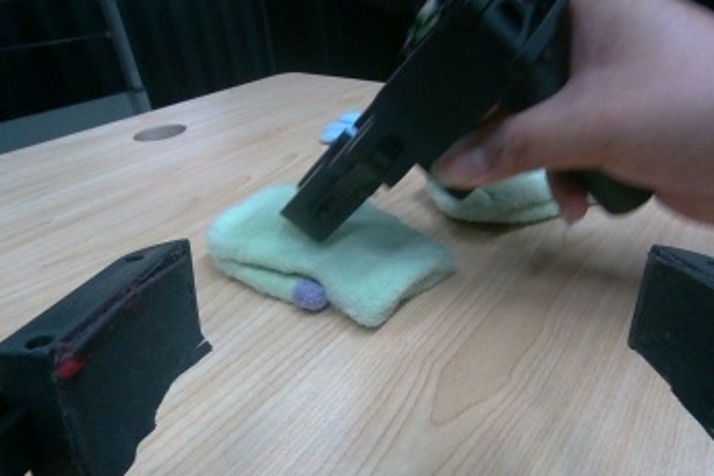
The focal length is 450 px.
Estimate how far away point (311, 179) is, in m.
0.19
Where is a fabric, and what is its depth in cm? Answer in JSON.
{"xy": [361, 270], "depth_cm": 19.6}
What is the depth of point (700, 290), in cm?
7.3
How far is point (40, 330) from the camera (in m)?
0.06
